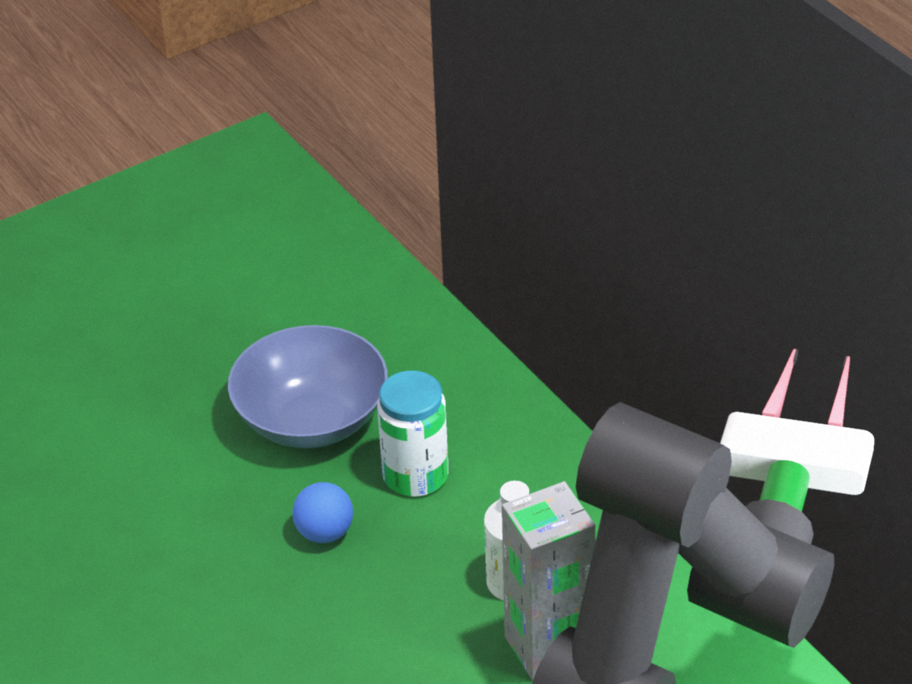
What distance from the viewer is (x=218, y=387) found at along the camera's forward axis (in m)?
2.59

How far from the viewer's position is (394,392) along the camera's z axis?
238.0 centimetres

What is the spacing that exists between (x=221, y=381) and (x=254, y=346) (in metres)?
0.08

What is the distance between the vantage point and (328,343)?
2.57m

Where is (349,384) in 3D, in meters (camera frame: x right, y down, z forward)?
(-0.126, 0.051, 2.564)

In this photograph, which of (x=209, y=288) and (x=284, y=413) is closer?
(x=284, y=413)

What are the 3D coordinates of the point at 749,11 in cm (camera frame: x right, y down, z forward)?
(32.6, -36.7, 240.3)

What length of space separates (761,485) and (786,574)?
0.77 metres

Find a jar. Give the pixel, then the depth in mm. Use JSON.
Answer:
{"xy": [413, 433], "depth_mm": 2373}

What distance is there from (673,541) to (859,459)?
0.29 m

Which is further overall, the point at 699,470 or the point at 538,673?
the point at 538,673

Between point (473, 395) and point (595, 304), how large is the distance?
489 mm

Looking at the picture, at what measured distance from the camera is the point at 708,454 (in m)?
1.95

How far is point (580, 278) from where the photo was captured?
3015 millimetres

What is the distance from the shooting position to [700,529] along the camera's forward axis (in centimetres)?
199.4

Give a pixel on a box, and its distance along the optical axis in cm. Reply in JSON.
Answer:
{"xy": [543, 568], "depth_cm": 213.9}

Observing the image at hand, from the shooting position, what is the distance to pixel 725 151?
256.2 centimetres

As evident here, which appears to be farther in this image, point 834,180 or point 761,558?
point 834,180

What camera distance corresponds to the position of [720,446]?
1.96 m
